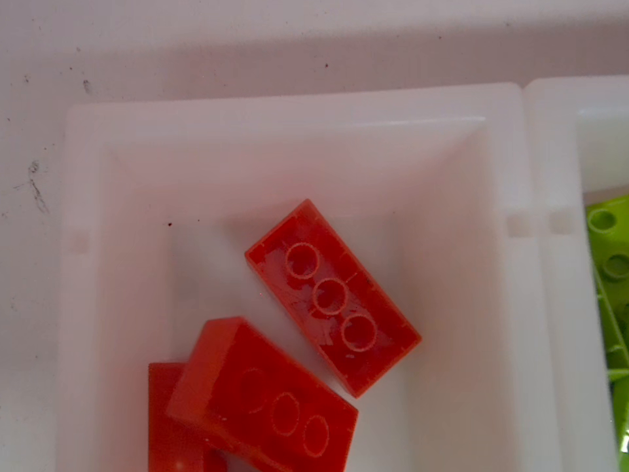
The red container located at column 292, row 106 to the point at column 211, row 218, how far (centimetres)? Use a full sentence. The actual distance between the red container located at column 292, row 106 and the point at column 211, row 218 is close to 7.4 cm.
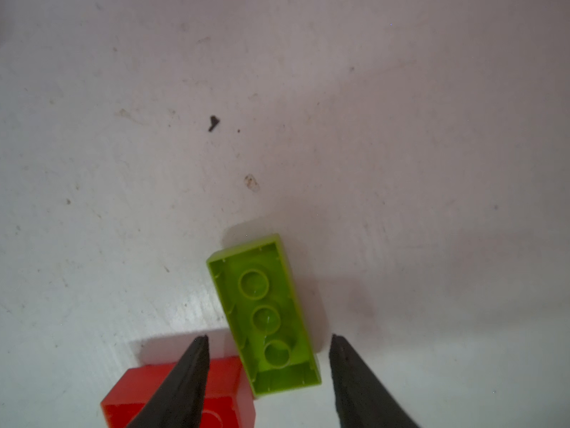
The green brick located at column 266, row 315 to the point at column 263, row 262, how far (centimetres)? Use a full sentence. The actual distance between the green brick located at column 266, row 315 and the point at column 263, row 262 is close to 2.3 cm.
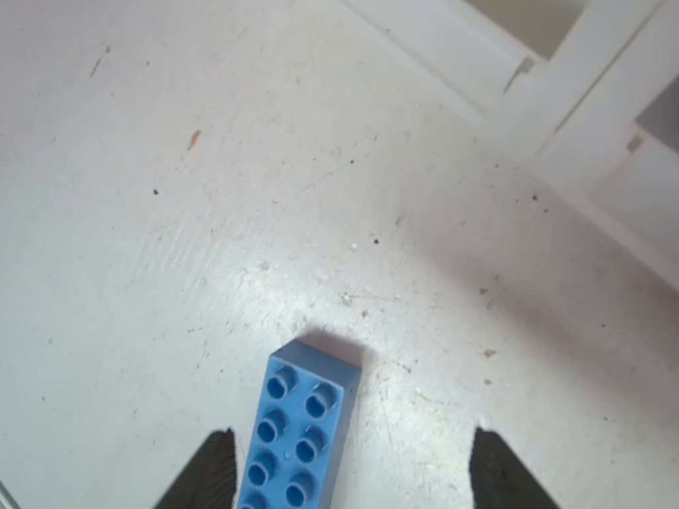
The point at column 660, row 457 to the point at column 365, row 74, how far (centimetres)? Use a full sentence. The actual distance between the point at column 660, row 457 and the point at column 365, row 74 is close to 15.5 cm.
